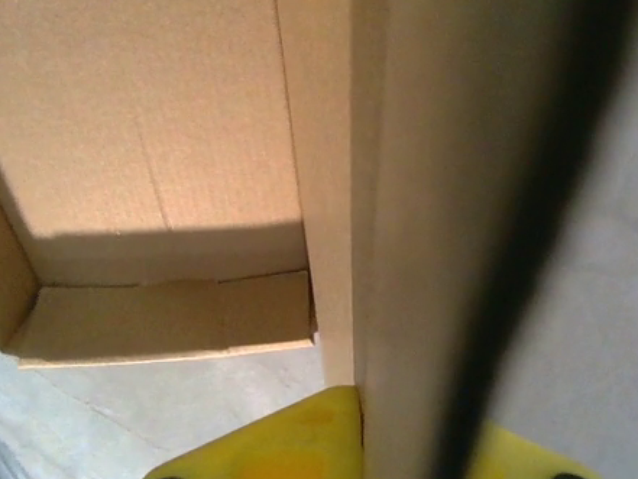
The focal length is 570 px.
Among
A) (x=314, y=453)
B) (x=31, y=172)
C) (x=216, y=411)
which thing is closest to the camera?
(x=314, y=453)

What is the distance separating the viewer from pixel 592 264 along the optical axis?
27.6 centimetres

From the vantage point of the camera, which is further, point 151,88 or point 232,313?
point 232,313

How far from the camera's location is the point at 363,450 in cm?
7.2

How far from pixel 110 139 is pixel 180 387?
0.500 feet

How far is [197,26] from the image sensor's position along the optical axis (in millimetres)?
219

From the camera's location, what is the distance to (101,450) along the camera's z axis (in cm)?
35.0

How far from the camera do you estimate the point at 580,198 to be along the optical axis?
27.6 centimetres

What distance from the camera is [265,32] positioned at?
0.718 ft

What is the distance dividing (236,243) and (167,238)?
0.034 metres

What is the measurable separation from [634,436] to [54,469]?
32.7cm

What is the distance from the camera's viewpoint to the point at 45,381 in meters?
0.358

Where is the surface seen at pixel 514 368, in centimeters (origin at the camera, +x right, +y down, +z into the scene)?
(10.0, 6.6, 28.9)

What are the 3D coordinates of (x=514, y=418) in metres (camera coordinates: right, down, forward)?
(0.100, 0.092, 0.290)

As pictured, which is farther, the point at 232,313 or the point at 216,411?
the point at 216,411

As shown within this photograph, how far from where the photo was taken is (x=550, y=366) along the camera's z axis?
284mm

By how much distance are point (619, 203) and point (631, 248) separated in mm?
23

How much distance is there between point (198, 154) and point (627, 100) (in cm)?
20.9

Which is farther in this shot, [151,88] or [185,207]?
[185,207]

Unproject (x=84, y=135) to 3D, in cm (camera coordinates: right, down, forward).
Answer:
(-10.2, -4.6, 25.2)

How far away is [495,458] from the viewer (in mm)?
70

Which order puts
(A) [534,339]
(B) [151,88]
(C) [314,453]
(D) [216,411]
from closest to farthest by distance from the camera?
(C) [314,453] → (B) [151,88] → (A) [534,339] → (D) [216,411]

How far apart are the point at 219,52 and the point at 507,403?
0.718 feet
